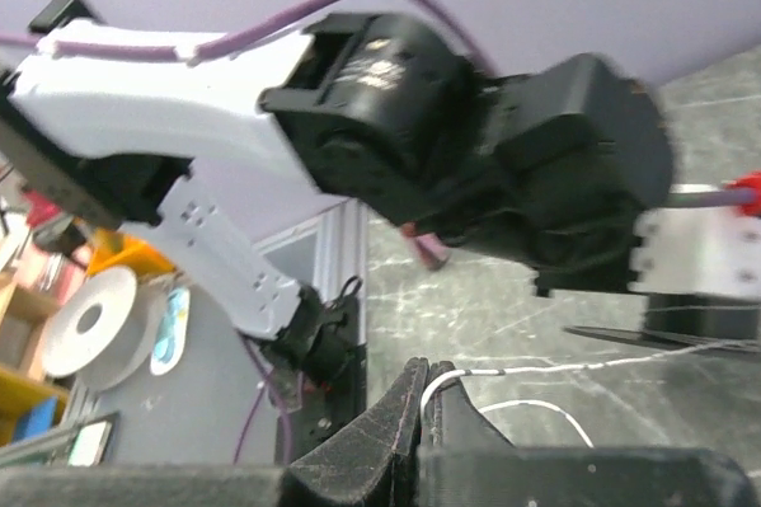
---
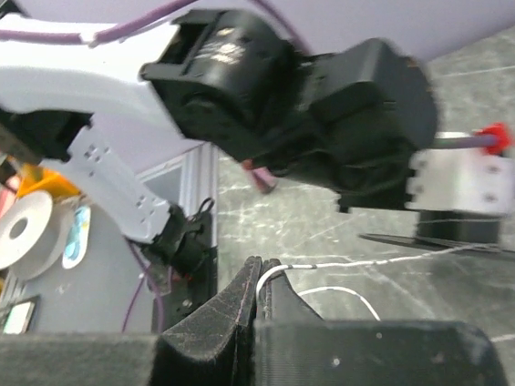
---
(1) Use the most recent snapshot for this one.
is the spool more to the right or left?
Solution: left
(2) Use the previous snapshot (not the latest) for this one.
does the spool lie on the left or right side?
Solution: left
